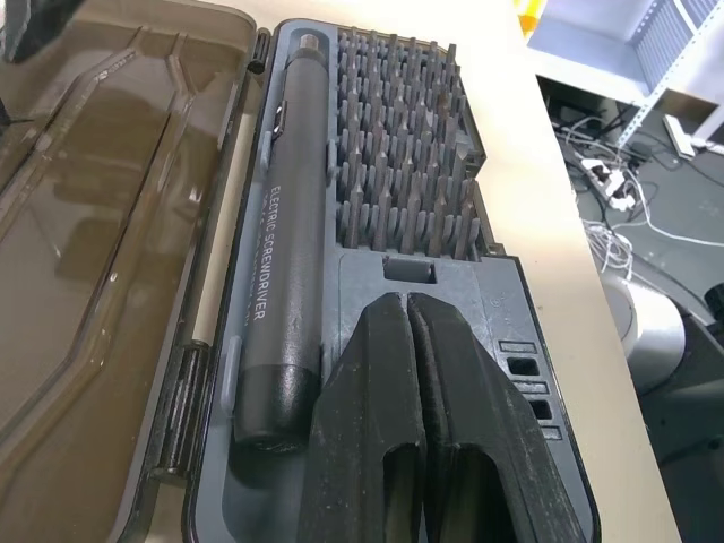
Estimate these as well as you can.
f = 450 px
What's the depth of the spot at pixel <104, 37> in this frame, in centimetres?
17.2 cm
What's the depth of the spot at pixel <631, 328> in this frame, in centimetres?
27.1 cm
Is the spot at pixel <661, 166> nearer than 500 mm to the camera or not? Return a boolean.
false
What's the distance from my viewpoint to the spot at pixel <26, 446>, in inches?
3.5 in
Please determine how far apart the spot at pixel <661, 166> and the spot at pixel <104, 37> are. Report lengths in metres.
1.430 m
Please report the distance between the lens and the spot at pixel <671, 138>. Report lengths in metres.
1.280 m
